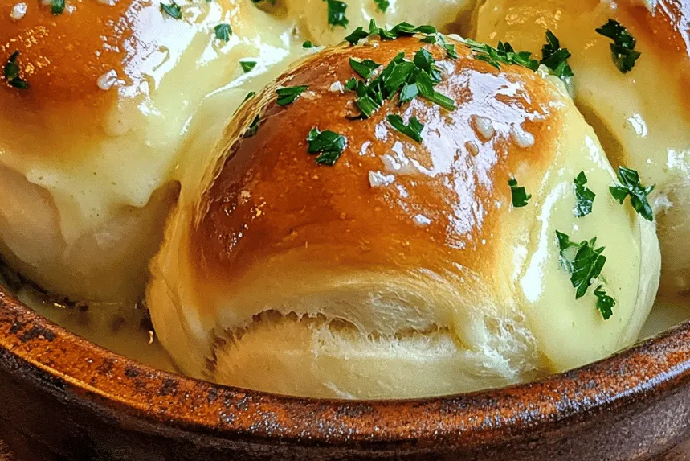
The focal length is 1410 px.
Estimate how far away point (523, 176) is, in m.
0.205
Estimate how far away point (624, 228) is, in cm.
21.3
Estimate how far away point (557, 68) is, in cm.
22.5
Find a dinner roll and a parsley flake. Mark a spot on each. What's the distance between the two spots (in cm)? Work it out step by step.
Dinner roll: at (402, 232), depth ≈ 19.8 cm
Parsley flake: at (620, 44), depth ≈ 22.2 cm
Gap across the image ≈ 4.5 cm
Depth gap = 22.2 − 19.8 = 2.4 cm
Total distance = √(gap across the image² + depth gap²) = √(4.5² + 2.4²) = 5.1 cm
